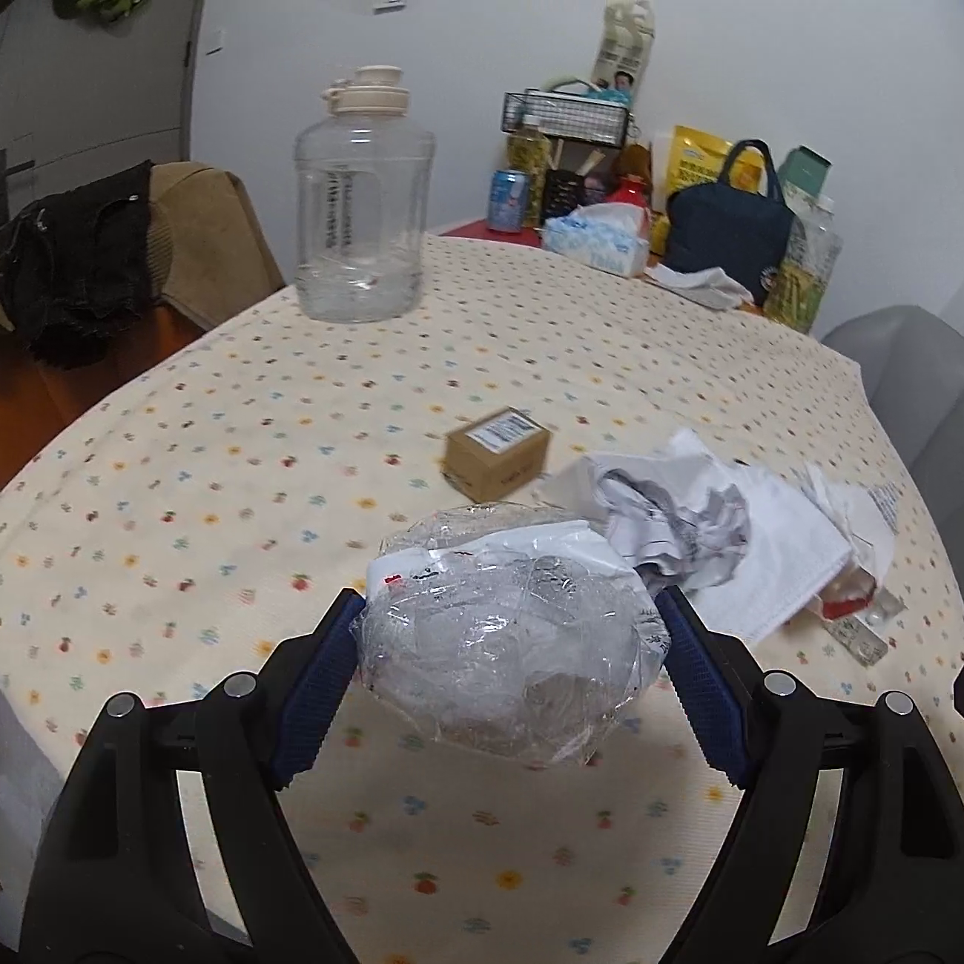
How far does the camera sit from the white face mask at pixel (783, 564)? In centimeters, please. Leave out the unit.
16.5

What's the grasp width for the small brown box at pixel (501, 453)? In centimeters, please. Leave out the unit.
5.3

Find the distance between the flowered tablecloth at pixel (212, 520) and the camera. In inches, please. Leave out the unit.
7.3

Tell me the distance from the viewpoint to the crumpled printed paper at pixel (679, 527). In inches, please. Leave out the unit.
6.1

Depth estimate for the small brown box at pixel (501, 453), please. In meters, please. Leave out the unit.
0.211

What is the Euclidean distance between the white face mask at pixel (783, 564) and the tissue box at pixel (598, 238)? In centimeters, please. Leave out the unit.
52.7

